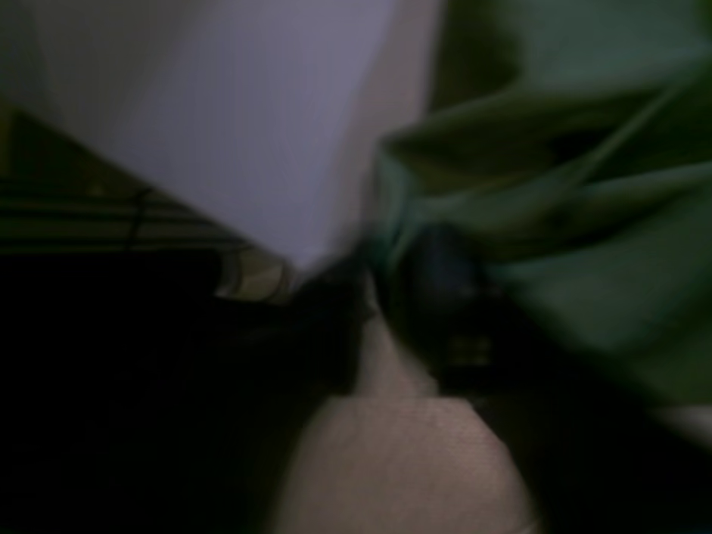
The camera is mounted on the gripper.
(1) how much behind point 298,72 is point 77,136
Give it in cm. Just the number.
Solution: 6.4
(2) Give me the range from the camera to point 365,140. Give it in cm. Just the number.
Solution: 14.3
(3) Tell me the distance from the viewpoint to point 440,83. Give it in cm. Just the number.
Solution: 12.7
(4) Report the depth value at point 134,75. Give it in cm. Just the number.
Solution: 19.9
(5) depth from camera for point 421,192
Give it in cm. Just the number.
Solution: 13.1
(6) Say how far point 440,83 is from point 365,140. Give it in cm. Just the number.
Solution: 3.1
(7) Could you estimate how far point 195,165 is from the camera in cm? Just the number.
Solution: 18.3
